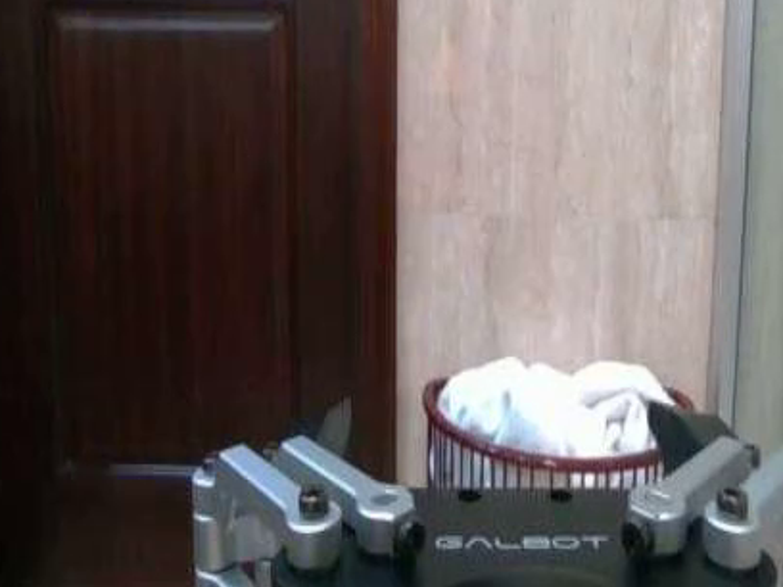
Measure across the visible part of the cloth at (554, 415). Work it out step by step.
Actual size ≈ 11.8 cm
Edges: (553, 456), (556, 370)
Apparent size = √((556 − 553)² + (456 − 370)²) = 86 px
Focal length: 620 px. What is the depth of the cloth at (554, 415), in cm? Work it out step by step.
Distance from the camera = focal length × actual size / apparent size = 620 × 11.8 / 86 = 85.1 cm
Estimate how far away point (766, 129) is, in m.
0.881
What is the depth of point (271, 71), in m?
1.078
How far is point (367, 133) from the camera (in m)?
0.963
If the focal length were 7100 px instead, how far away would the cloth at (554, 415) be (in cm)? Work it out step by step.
Distance from the camera = focal length × actual size / apparent size = 7100 × 11.8 / 86 = 974.2 cm
